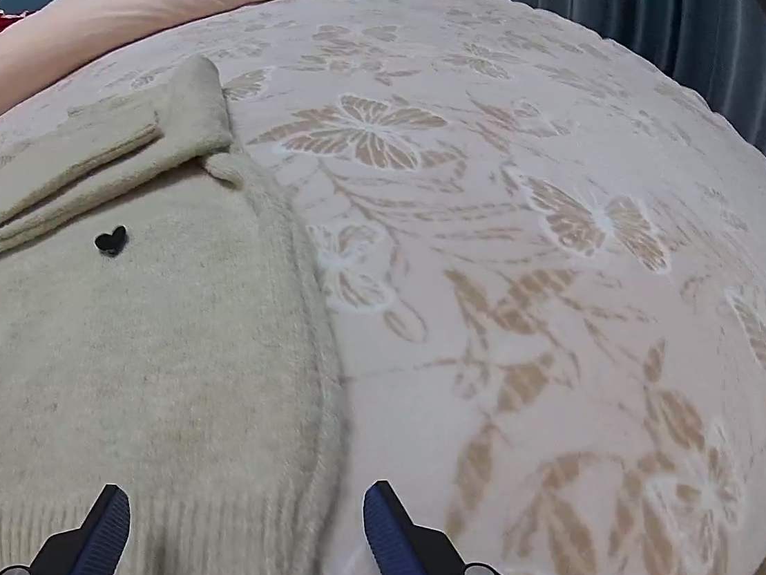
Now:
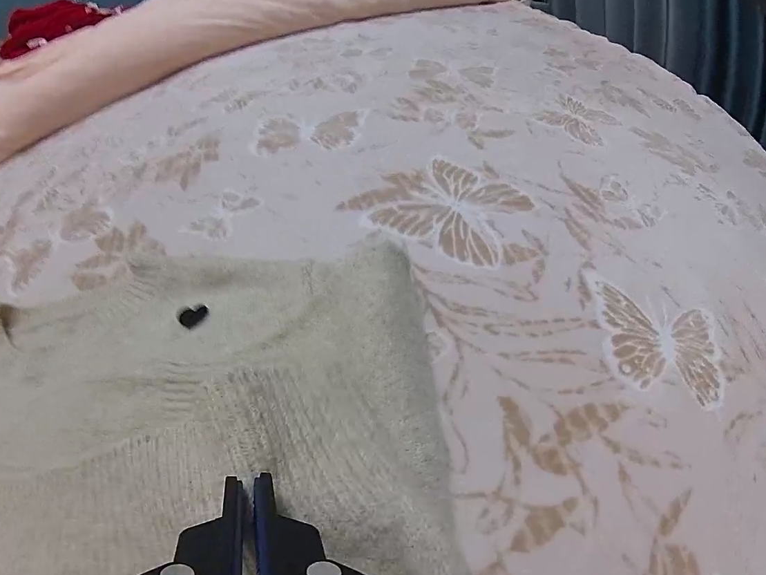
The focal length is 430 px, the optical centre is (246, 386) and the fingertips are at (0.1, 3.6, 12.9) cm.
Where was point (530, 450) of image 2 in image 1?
[489, 314]
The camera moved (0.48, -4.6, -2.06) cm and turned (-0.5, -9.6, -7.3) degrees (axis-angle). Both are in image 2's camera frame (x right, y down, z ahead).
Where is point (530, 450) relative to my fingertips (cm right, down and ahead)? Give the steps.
In image 1: (489, 314)
Lens distortion: too large to triangulate
Estimated depth ~ 16.2 cm
Right of the camera ~ 12.8 cm
Down from the camera ~ 2.9 cm
From the fingertips = (right, down, depth) - fingertips = (12.8, 2.9, 16.2) - (0.1, 3.6, 12.9) = (12.7, -0.7, 3.3) cm
Between the fingers? no
